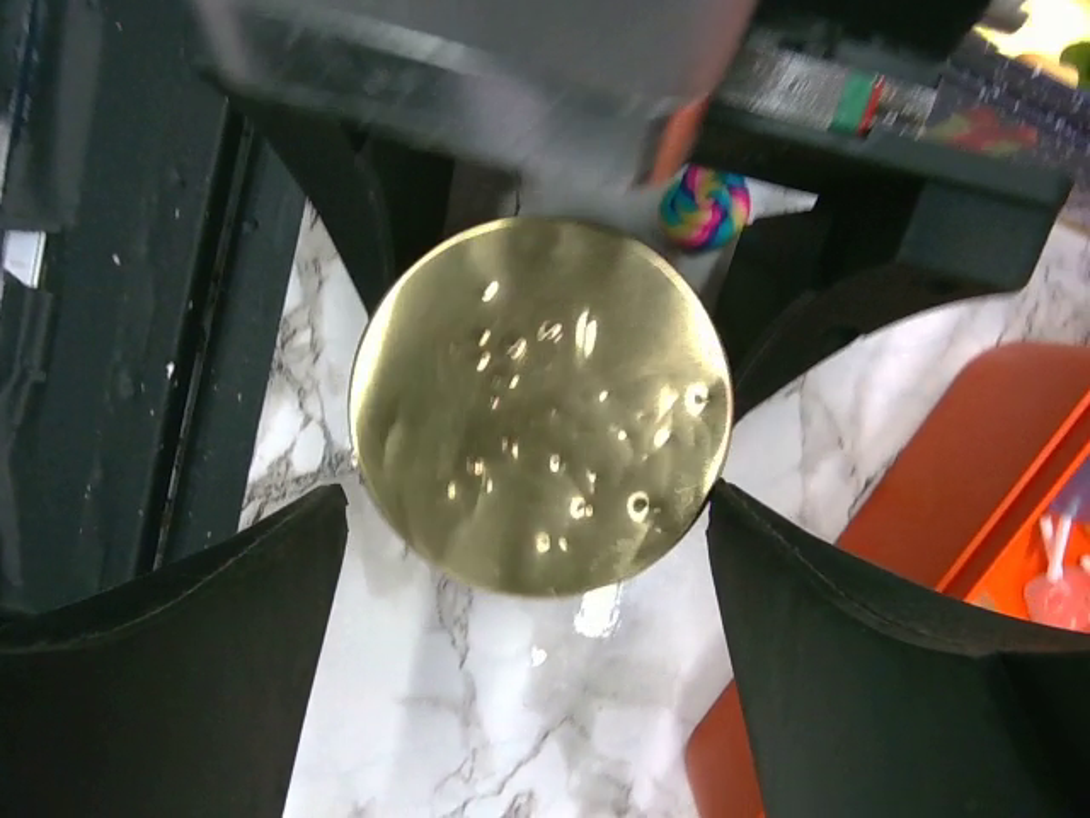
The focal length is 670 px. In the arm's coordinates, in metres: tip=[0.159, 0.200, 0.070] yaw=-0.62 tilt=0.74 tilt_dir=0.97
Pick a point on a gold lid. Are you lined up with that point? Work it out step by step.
Gold lid: at (539, 401)
Spot straight below the gripper: (522, 501)
Error right in the picture ~ 0.004 m
Error up in the picture ~ 0.024 m
Picture right, in the arm's axes = (cos(yaw), sin(yaw)) = (cos(-0.62), sin(-0.62)) = (0.814, -0.581)
Picture up, in the arm's axes = (-sin(yaw), cos(yaw)) = (0.581, 0.814)
Move = error right * picture right + error up * picture up = 0.004 * (0.814, -0.581) + 0.024 * (0.581, 0.814) = (0.017, 0.017) m
Target = tip + move = (0.159, 0.200) + (0.017, 0.017) = (0.176, 0.217) m
Distance to move = sqrt(0.017**2 + 0.017**2) = 0.024 m
Lined up (within 0.02 m)? 0.024 >= 0.02, so no
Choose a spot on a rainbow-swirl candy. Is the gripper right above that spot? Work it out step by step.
Rainbow-swirl candy: at (705, 205)
Spot straight below the gripper: (522, 501)
Error right in the picture ~ 0.051 m
Error up in the picture ~ 0.073 m
Picture right, in the arm's axes = (cos(yaw), sin(yaw)) = (cos(-0.62), sin(-0.62)) = (0.814, -0.581)
Picture up, in the arm's axes = (-sin(yaw), cos(yaw)) = (0.581, 0.814)
Move = error right * picture right + error up * picture up = 0.051 * (0.814, -0.581) + 0.073 * (0.581, 0.814) = (0.084, 0.030) m
Target = tip + move = (0.159, 0.200) + (0.084, 0.030) = (0.243, 0.230) m
Distance to move = sqrt(0.084**2 + 0.030**2) = 0.089 m
Lined up (within 0.02 m)? 0.089 >= 0.02, so no
